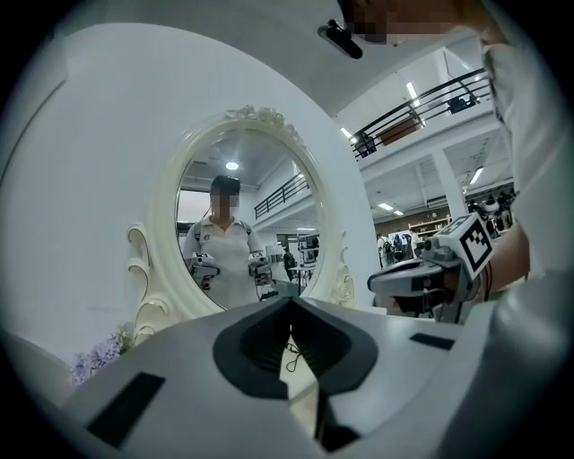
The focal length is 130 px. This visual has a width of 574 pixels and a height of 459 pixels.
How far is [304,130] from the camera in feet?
1.723

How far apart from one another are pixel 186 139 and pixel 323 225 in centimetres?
47.7

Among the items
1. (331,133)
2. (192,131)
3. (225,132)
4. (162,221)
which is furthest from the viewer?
(331,133)

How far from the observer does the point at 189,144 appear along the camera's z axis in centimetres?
23.0

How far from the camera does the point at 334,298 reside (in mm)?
411

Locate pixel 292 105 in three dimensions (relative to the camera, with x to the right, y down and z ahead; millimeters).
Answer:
(26, -621, 536)

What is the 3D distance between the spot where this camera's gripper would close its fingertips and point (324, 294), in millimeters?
316

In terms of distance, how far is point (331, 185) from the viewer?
1.800 feet

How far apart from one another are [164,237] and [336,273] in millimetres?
469

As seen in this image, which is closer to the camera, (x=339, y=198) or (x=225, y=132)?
(x=225, y=132)

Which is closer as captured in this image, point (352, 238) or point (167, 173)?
point (167, 173)

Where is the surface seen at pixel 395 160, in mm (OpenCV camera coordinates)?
(1962, -1269, 1930)

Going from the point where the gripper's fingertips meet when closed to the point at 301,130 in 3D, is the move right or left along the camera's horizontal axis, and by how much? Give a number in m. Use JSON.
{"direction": "right", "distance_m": 0.053}

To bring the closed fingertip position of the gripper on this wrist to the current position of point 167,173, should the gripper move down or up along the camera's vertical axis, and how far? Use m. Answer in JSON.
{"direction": "up", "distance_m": 0.161}

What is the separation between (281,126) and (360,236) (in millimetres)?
613

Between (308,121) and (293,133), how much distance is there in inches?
10.76

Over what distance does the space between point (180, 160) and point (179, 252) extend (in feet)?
0.609

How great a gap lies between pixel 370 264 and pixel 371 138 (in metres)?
3.164

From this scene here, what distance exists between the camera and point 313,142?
54.6cm

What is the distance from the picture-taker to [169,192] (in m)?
0.205

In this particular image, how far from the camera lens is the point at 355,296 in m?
0.503

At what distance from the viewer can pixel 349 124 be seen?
11.281 feet

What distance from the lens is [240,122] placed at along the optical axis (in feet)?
1.065

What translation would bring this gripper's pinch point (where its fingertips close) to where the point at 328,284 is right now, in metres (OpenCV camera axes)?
(0.120, 0.120, 0.284)

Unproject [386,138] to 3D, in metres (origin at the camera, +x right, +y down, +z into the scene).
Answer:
(2.116, -1.958, 2.204)

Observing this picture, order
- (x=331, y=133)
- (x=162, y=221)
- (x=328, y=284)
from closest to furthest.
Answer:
(x=162, y=221)
(x=328, y=284)
(x=331, y=133)

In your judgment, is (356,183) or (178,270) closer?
(178,270)
